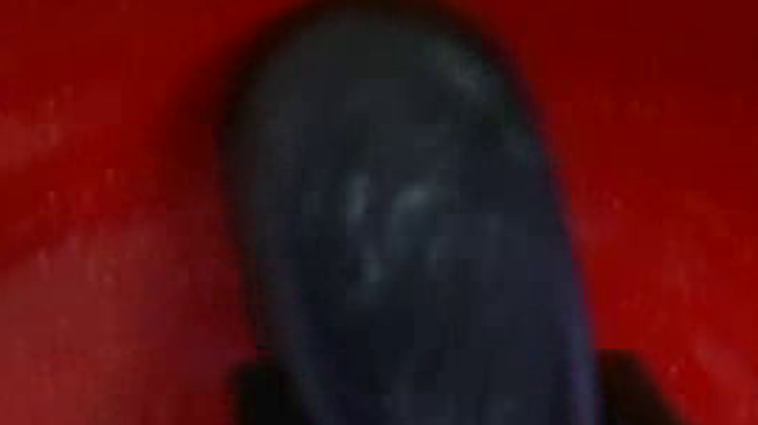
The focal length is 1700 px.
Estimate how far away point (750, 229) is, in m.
0.22
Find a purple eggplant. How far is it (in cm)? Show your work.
Location: (421, 288)
Endpoints: (295, 396), (589, 329)
Span in the image = √((589 − 295)² + (396 − 329)²) = 302 px
Physical span ≈ 3.2 cm
Distance from the camera = focal length × physical span / span in the image = 1700 × 3.2 / 302 = 18.0 cm
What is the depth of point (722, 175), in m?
0.21
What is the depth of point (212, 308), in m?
0.22
